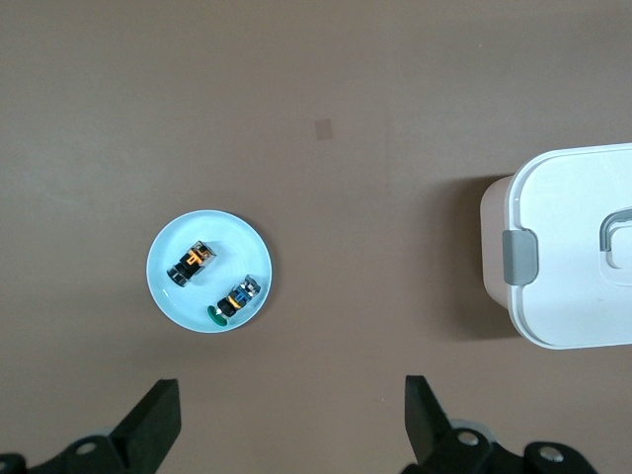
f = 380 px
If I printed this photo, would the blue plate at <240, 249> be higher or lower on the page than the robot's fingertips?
Higher
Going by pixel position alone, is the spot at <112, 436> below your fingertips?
Yes
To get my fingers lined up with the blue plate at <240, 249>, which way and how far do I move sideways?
Left 11.2cm
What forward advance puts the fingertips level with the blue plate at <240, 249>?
Around 42.8cm
